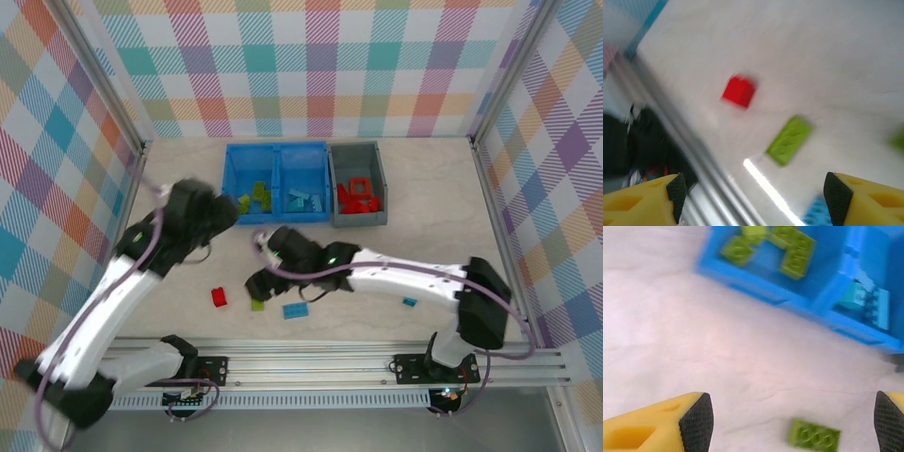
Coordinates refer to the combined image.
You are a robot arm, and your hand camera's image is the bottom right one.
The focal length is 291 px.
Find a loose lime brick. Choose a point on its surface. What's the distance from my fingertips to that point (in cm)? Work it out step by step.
Where the fingertips would meet: at (793, 407), depth ~ 9.3 cm
Loose lime brick: at (814, 437), depth ~ 35.6 cm
Forward = object depth - fingertip depth = 35.6 - 9.3 = 26.3 cm
Right of the fingertips ~ 2.8 cm
Down from the fingertips ~ 13.7 cm
Total distance = sqrt(forward**2 + right**2 + down**2) = sqrt(26.3**2 + 2.8**2 + 13.7**2) = 29.8 cm
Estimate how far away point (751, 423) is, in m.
0.346
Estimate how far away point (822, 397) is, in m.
0.396
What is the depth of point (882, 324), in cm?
42.9
